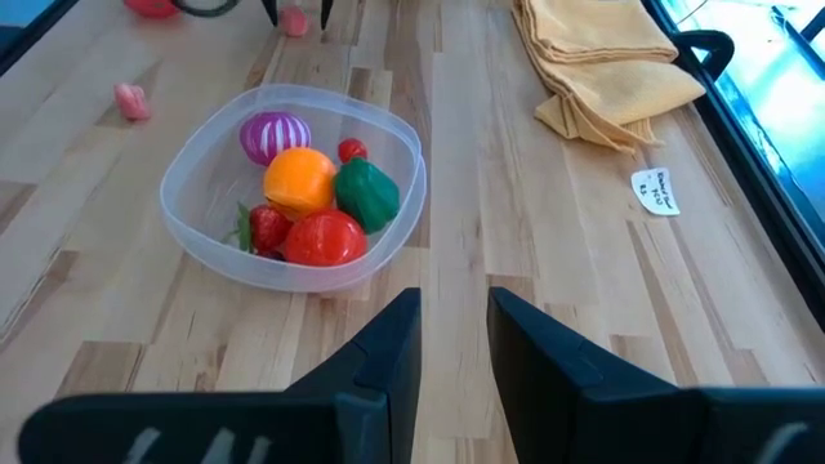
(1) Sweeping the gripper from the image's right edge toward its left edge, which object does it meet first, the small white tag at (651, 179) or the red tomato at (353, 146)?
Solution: the small white tag
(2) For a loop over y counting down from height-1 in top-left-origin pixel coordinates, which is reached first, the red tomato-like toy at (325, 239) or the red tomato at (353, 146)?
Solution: the red tomato-like toy
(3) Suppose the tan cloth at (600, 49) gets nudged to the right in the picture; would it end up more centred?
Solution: no
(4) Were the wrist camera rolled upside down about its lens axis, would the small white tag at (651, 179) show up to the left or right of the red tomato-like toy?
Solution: left
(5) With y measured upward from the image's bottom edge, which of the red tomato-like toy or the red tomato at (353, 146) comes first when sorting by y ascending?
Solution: the red tomato-like toy
